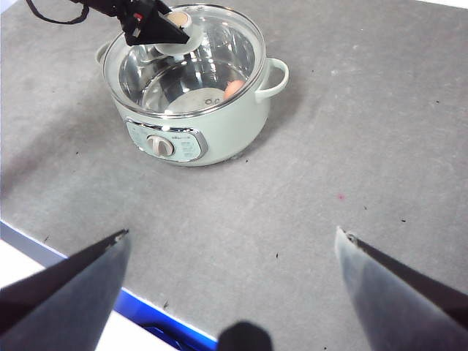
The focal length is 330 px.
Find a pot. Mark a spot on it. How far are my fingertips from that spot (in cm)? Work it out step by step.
Where the fingertips would meet: at (239, 238), depth ≈ 13.4 cm
Pot: at (220, 135), depth ≈ 46.4 cm
Forward = object depth - fingertip depth = 46.4 - 13.4 = 33.0 cm
Right of the fingertips ≈ -2.7 cm
Down from the fingertips ≈ -8.1 cm
Distance = √(forward² + right² + down²) = √(33.0² + (-2.7)² + (-8.1)²) = 34.1 cm
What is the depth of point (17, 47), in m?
0.74
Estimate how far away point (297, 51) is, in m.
0.66
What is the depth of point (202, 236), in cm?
47.8
